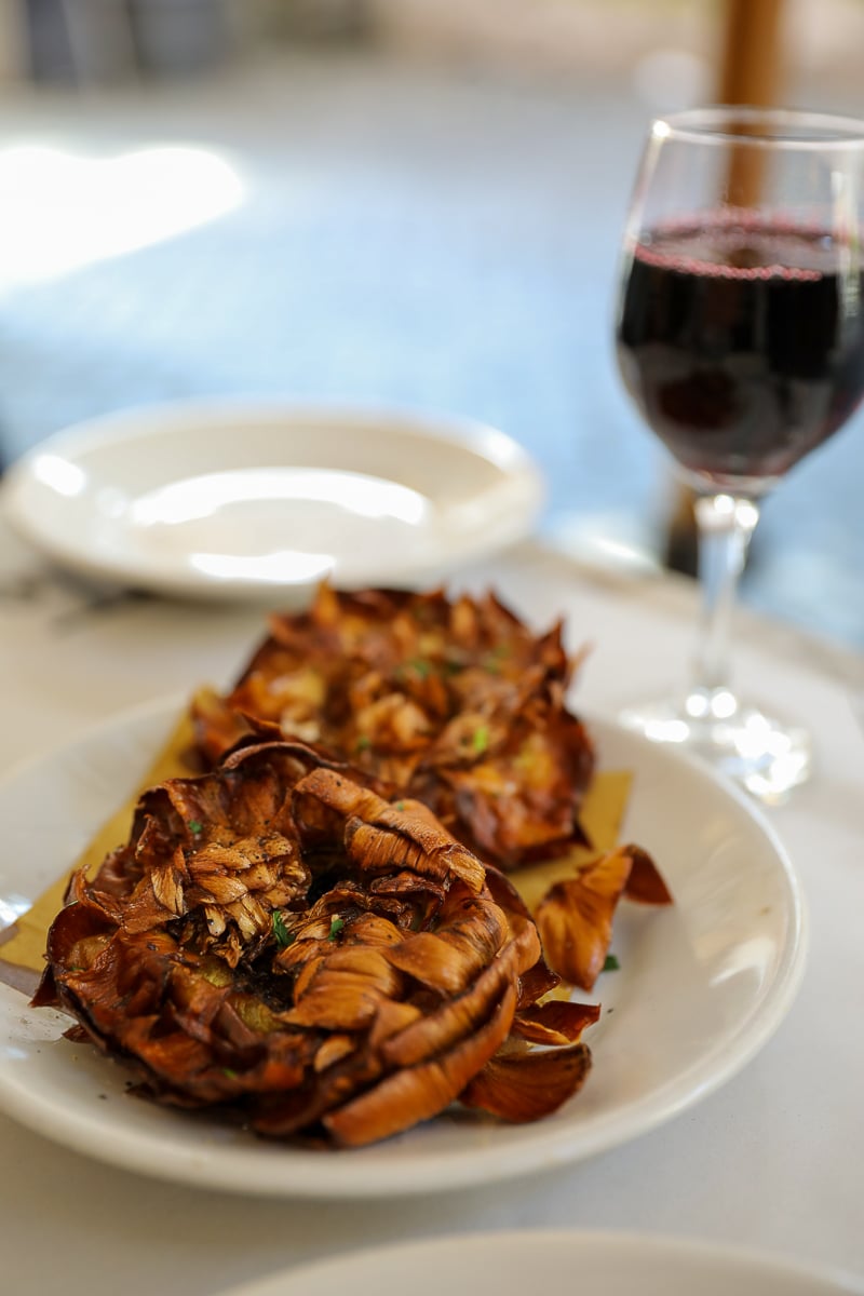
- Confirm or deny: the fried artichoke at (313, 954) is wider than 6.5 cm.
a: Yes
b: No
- a
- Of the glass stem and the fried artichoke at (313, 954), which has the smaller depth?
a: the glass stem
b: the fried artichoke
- b
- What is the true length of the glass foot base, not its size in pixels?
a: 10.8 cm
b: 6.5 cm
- b
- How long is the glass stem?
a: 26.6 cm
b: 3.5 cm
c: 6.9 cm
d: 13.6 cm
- c
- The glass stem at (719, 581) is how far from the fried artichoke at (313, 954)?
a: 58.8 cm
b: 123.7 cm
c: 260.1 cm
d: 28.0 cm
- d
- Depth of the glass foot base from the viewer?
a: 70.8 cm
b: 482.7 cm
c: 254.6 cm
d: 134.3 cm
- a
